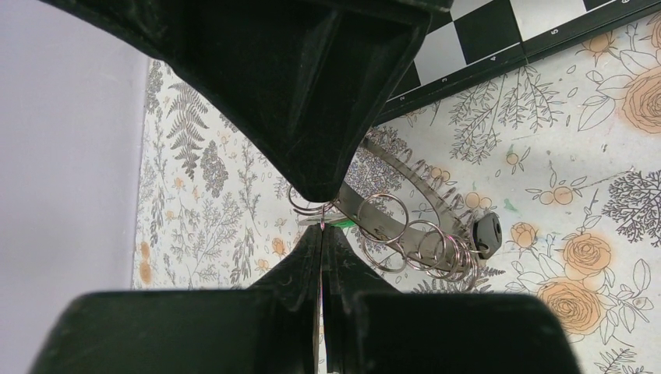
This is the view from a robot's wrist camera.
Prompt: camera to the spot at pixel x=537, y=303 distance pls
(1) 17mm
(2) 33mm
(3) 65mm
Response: 2

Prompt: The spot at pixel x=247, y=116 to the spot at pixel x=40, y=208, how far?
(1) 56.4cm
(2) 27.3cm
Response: 1

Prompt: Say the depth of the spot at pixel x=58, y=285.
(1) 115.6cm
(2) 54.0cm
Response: 2

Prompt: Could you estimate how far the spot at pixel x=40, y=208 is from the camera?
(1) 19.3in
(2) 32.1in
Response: 1

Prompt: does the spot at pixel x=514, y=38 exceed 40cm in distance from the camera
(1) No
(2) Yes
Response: 1

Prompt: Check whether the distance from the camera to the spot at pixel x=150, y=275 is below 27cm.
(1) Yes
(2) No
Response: 2

